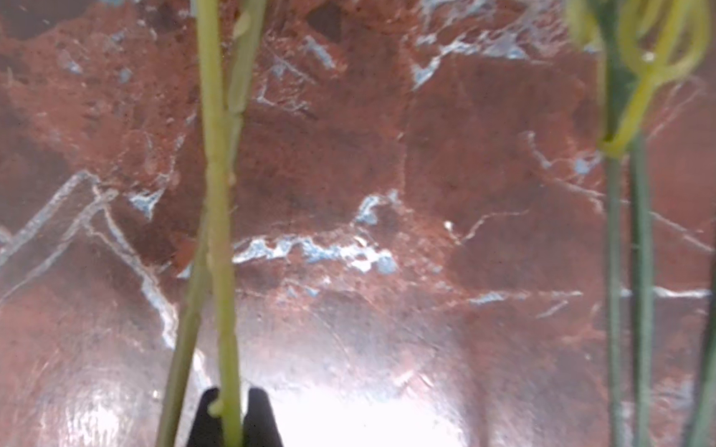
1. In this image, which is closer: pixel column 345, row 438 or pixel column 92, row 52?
pixel column 92, row 52
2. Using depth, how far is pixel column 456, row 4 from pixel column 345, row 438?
about 11.0 centimeters
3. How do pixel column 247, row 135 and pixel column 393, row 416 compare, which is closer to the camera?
pixel column 247, row 135
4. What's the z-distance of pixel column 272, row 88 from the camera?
about 11.3 centimeters
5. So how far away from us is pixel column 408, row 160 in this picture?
about 12.8 centimeters
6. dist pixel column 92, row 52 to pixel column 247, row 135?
about 4.2 centimeters
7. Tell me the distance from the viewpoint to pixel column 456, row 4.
about 12.2 centimeters
